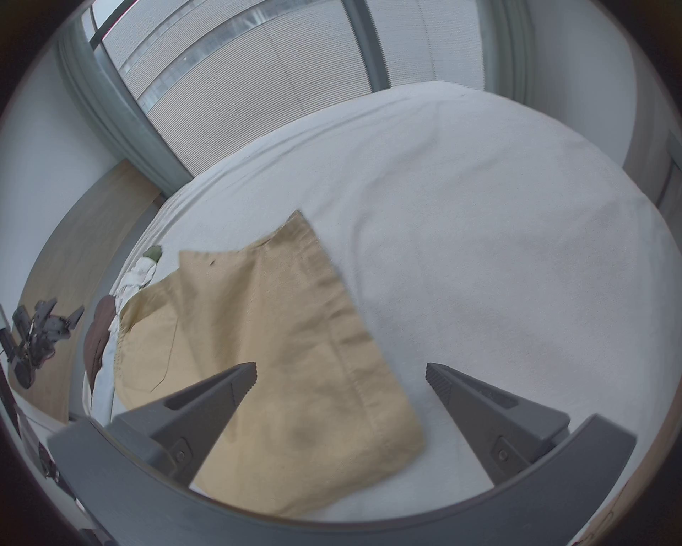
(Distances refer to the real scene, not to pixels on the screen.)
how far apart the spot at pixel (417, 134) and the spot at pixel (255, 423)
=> 46.4 cm.
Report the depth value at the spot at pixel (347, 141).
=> 33.8 cm.
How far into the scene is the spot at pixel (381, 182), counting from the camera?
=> 22.0 cm.
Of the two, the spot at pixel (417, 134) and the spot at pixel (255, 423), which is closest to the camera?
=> The spot at pixel (255, 423).
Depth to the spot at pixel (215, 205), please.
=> 39.9 cm.
